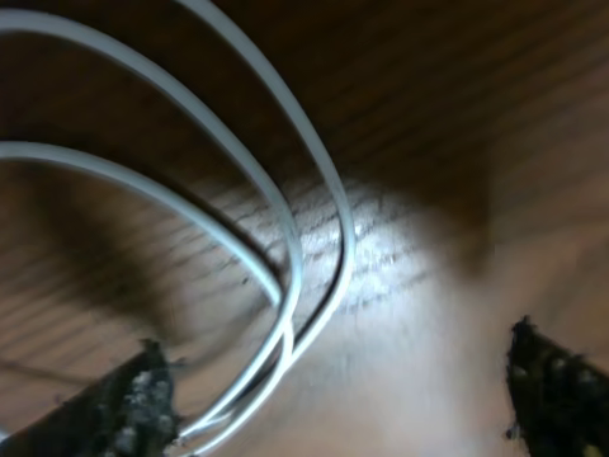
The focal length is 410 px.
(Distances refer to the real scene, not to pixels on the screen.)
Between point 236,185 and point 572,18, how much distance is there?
0.075 meters

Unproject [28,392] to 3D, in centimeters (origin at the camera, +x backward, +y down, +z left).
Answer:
(-11.4, 4.4, 7.3)

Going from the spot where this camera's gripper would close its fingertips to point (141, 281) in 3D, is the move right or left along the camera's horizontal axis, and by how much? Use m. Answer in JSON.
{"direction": "left", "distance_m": 0.044}

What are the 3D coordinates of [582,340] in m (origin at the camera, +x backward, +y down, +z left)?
(-0.120, 0.034, -0.085)

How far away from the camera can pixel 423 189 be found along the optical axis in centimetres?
9.2

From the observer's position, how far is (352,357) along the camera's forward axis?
0.380 ft

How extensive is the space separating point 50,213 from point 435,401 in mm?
118

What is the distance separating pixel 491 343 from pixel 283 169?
0.081m

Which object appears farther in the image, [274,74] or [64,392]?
[64,392]

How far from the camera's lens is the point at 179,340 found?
108 millimetres

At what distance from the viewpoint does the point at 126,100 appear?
7.9cm

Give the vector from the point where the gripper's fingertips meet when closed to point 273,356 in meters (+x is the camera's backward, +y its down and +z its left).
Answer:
(-0.018, 0.000, 0.014)

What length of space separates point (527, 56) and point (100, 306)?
0.110 meters

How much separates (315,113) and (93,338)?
0.257ft

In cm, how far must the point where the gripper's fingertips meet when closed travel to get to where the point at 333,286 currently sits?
2.2

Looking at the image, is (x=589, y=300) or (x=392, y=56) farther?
(x=589, y=300)

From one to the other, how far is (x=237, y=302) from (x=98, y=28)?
64 mm

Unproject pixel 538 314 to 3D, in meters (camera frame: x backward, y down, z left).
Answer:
(-0.113, 0.025, -0.067)

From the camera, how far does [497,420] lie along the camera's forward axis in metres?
0.136

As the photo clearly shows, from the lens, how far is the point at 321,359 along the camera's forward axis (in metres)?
0.116

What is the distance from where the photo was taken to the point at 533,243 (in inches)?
3.99

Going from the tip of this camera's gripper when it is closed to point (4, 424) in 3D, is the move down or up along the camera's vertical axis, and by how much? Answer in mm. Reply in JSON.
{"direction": "down", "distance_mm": 20}

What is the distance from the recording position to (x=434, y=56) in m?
0.078

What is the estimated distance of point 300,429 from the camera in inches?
5.11

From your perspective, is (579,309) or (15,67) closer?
(15,67)
